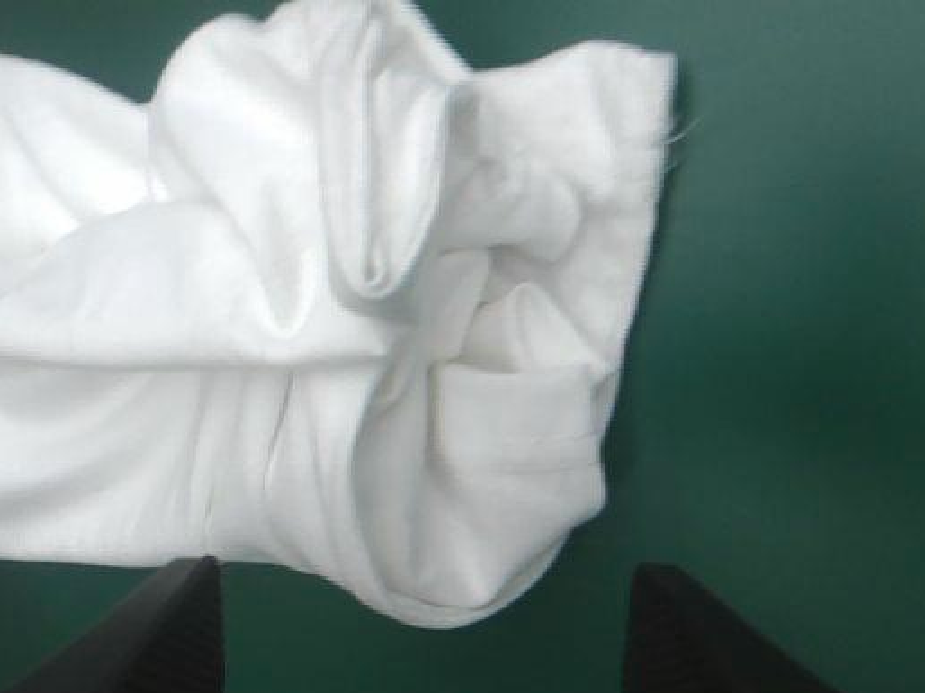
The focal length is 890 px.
(1) The gripper needs to line up with the fabric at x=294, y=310; what side-to-side move does that take? Report lengths in mm. No need to be exact.
Solution: 25 to the left
(2) Which way, up or down in its own camera frame, should the end effector shift to point directly at the fabric?
Solution: up
